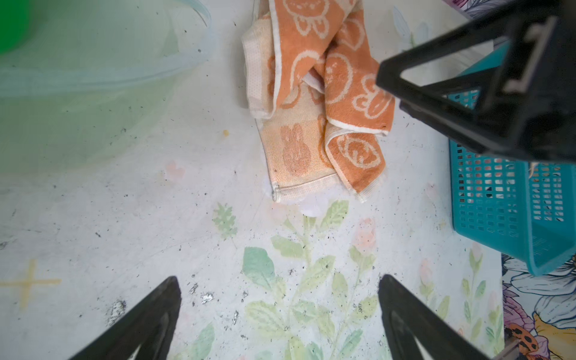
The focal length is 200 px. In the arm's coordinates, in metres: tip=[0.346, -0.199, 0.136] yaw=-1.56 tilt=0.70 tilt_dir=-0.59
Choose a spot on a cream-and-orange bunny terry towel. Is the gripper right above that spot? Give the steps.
Cream-and-orange bunny terry towel: pixel (321, 108)
Spot straight below the gripper: (226, 238)
Offset right in the picture ≈ 0.117 m
Offset up in the picture ≈ 0.145 m
Picture right, in the arm's axes = (cos(yaw), sin(yaw)) = (cos(-1.56), sin(-1.56)) = (0.011, -1.000)
Picture up, in the arm's axes = (-sin(yaw), cos(yaw)) = (1.000, 0.011)
Move = offset right × picture right + offset up × picture up = 0.117 × (0.011, -1.000) + 0.145 × (1.000, 0.011) = (0.146, -0.115) m
Goal = tip + move = (0.346, -0.199) + (0.146, -0.115) = (0.492, -0.314) m
Length of the move = √(0.146² + (-0.115)²) = 0.186 m
Lined up (within 0.02 m)? 0.186 ≥ 0.02, so no
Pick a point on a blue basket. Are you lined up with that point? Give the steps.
Blue basket: pixel (513, 210)
Spot straight below the gripper: (226, 238)
Offset right in the picture ≈ 0.403 m
Offset up in the picture ≈ 0.017 m
Picture right, in the arm's axes = (cos(yaw), sin(yaw)) = (cos(-1.56), sin(-1.56)) = (0.011, -1.000)
Picture up, in the arm's axes = (-sin(yaw), cos(yaw)) = (1.000, 0.011)
Move = offset right × picture right + offset up × picture up = 0.403 × (0.011, -1.000) + 0.017 × (1.000, 0.011) = (0.021, -0.403) m
Goal = tip + move = (0.346, -0.199) + (0.021, -0.403) = (0.367, -0.602) m
Length of the move = √(0.021² + (-0.403)²) = 0.404 m
Lined up (within 0.02 m)? 0.404 ≥ 0.02, so no
